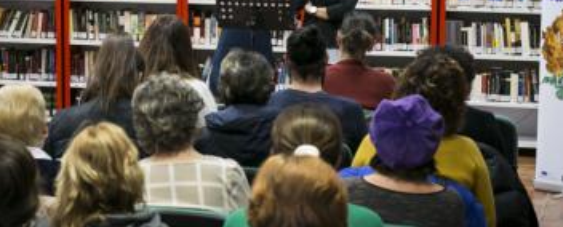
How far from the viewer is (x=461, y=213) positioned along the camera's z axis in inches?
157

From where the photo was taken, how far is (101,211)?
3.47 meters

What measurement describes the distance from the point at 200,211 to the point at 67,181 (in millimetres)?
615

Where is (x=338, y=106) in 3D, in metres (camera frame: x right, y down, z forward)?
(0.23, -0.03, 5.49)

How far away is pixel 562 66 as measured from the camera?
8496mm

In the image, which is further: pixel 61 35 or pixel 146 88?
pixel 61 35

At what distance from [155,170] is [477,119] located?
1.99 meters

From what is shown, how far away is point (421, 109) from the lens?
3.94m

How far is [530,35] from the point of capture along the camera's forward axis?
32.7ft

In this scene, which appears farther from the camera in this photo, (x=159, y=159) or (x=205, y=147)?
(x=205, y=147)

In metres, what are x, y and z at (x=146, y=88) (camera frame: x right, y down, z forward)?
(-0.44, -0.08, 4.37)

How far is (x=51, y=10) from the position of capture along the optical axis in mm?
10820

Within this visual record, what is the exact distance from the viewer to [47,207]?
3846 mm

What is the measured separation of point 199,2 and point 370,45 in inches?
166

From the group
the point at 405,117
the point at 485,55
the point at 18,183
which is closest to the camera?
the point at 18,183

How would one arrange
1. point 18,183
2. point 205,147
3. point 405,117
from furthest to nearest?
point 205,147
point 405,117
point 18,183

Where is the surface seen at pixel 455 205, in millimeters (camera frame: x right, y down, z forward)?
(499, 265, 3985)

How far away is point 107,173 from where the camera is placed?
343 cm

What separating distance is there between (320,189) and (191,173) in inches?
48.8

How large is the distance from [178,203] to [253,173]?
472 mm

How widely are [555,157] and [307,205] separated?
5823mm

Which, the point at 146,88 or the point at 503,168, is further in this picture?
the point at 503,168

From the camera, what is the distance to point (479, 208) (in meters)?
4.19
